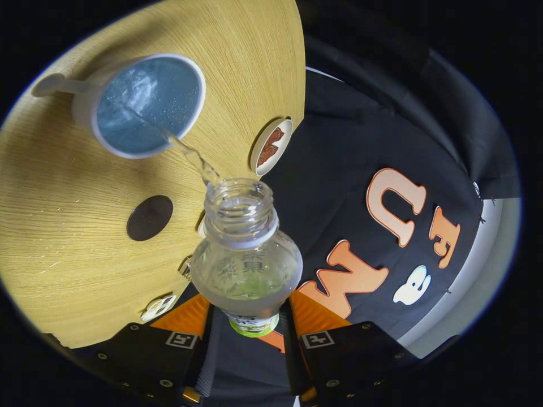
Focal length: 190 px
Which is closer to the camera if you compare the point at (199, 152) and the point at (338, 288)? Reply in plain English. The point at (199, 152), by the look of it.
Less than 100 cm from the camera: is that where the small dish at (272, 146) is? True or false? True
How far is the coaster at (149, 218) from me, looking through this camera in centimeters? Reply in plain English. About 31 cm from the camera.
